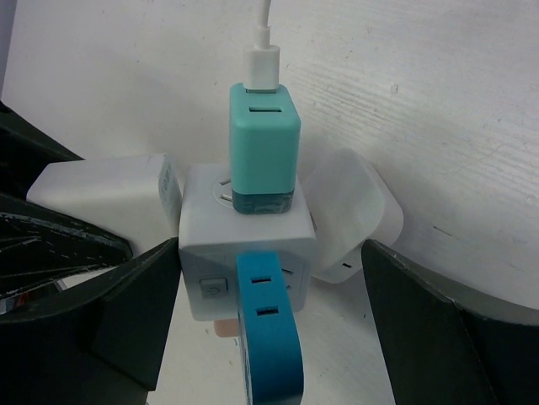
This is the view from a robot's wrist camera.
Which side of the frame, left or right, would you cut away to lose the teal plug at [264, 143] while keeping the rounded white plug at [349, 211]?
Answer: left
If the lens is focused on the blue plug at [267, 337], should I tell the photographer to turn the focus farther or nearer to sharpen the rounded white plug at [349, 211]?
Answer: farther
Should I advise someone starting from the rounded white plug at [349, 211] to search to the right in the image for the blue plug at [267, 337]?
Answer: no
